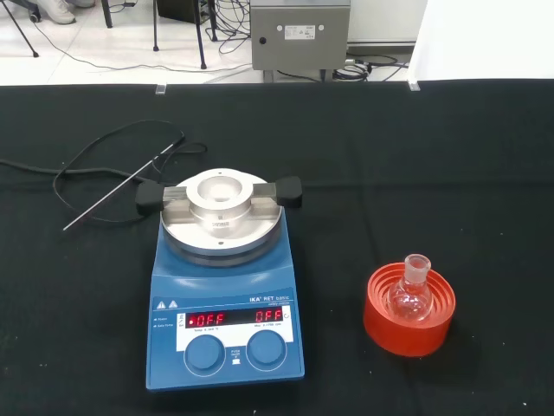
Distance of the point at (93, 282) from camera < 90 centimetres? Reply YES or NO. YES
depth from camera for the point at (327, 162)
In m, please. The camera is separated from the point at (327, 162) by 0.855 metres.
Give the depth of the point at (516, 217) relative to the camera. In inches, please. From the viewpoint of this photo, the point at (516, 217) is 29.8 inches away.
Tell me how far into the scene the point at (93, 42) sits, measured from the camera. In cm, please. The camera sees the point at (93, 42) at a depth of 299.9 centimetres.
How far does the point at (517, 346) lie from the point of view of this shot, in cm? Along the camera's viewing axis, the point at (517, 346) is 59.1 centimetres out.
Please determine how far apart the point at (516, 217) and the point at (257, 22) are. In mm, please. Between the point at (516, 217) and the point at (257, 22), the distance is 1906 millimetres.
